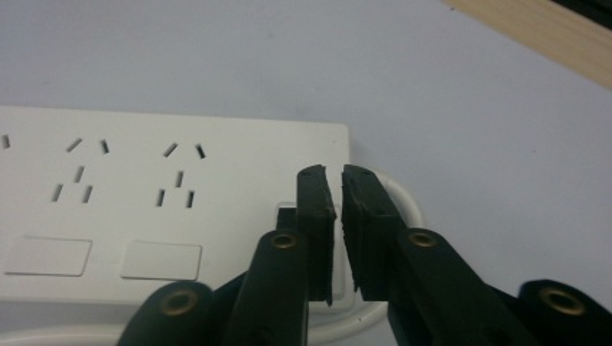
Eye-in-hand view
distance from camera to pixel column 425, row 227 (meters)	0.16
nearer of pixel column 313, row 28 and pixel column 173, row 152	pixel column 173, row 152
farther of pixel column 585, row 143 and pixel column 18, row 287	pixel column 585, row 143
pixel column 117, row 221/pixel column 20, row 74 farther from lens	pixel column 20, row 74
range pixel column 585, row 143 to pixel column 20, row 74 (meters)	0.34
